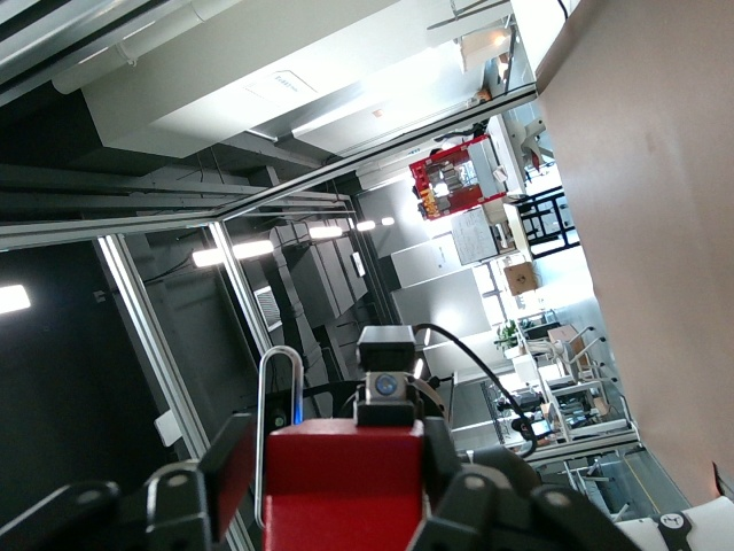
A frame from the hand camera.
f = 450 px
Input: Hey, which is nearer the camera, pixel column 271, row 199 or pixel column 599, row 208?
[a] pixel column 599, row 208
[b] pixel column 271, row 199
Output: a
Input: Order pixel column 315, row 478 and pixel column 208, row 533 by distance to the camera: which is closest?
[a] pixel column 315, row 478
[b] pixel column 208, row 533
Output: b
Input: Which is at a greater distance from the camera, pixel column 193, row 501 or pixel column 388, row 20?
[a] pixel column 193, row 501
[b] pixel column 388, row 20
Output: b
